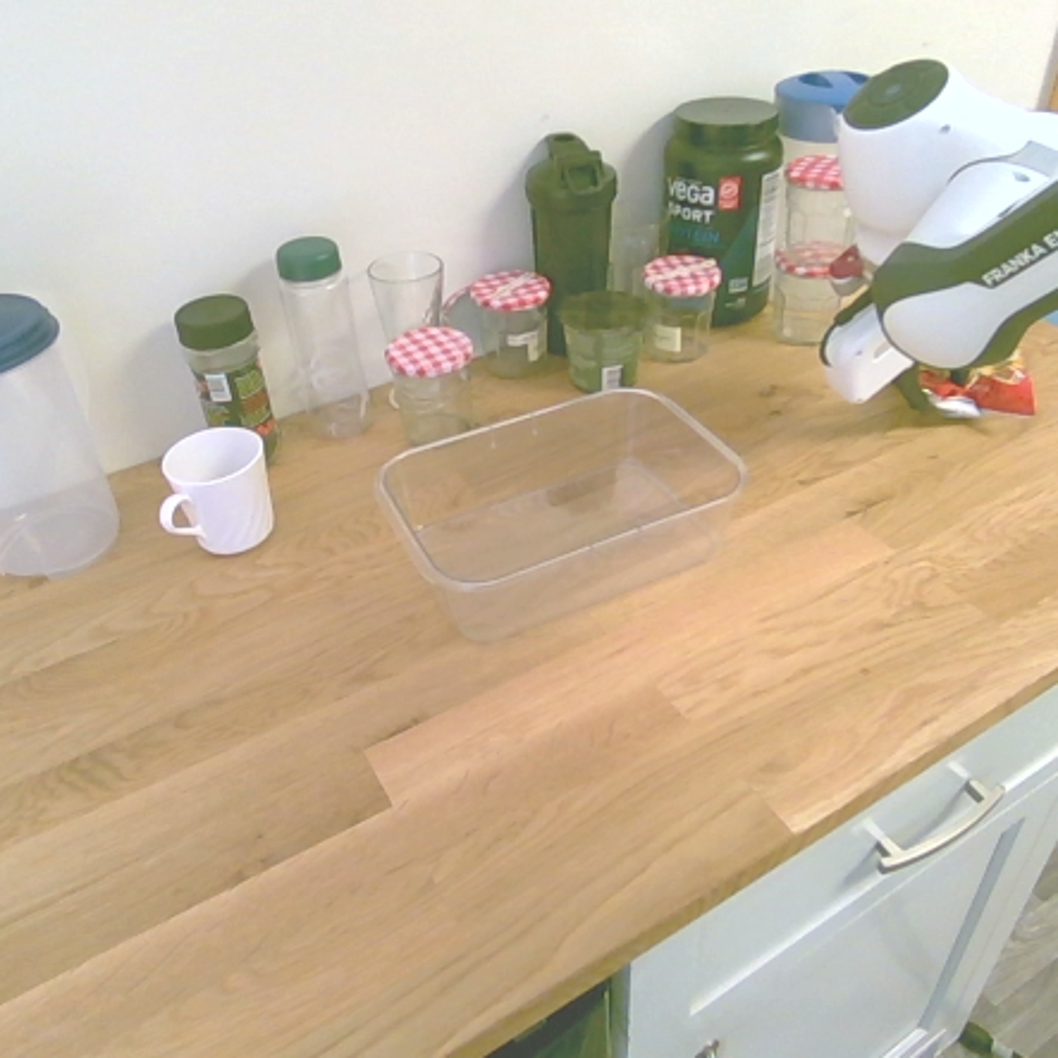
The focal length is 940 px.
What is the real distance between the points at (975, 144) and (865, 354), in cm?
19.3
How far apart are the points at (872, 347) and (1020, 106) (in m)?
0.207
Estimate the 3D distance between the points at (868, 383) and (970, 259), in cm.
25.0
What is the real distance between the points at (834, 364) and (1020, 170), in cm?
21.9
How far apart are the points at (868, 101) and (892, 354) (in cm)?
22.0
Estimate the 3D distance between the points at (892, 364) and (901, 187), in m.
0.182
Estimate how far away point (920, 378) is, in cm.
82.0
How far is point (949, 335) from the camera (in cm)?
57.6
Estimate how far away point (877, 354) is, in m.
0.763
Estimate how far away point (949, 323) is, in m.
0.570
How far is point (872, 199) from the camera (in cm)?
65.2
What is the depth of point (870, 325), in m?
0.742
